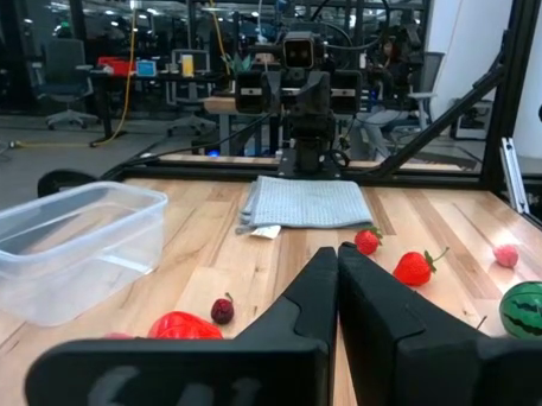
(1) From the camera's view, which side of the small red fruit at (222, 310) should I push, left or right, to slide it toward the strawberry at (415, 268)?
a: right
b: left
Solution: b
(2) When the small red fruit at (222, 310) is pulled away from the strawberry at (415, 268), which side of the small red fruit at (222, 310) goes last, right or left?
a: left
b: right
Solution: b
